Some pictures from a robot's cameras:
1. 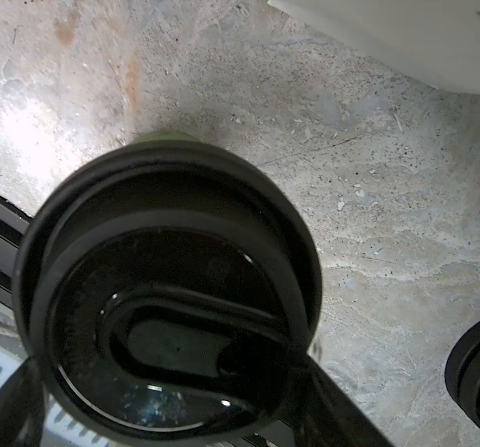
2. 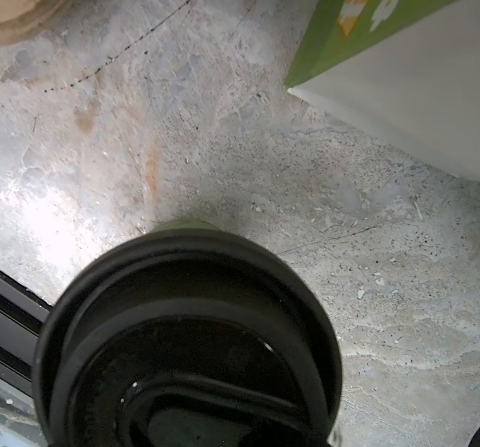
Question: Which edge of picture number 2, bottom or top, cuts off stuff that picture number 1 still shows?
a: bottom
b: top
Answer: a

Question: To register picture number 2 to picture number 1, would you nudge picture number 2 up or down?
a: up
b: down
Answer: a

